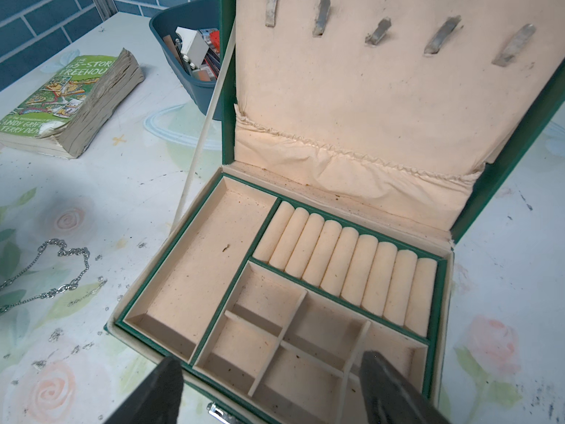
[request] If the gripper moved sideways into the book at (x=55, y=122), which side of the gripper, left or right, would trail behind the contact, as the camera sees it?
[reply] right
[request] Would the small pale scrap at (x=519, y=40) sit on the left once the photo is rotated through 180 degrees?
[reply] yes
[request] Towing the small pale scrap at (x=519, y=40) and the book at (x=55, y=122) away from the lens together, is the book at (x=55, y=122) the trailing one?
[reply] no
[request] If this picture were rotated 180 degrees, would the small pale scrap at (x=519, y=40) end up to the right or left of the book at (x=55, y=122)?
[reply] left
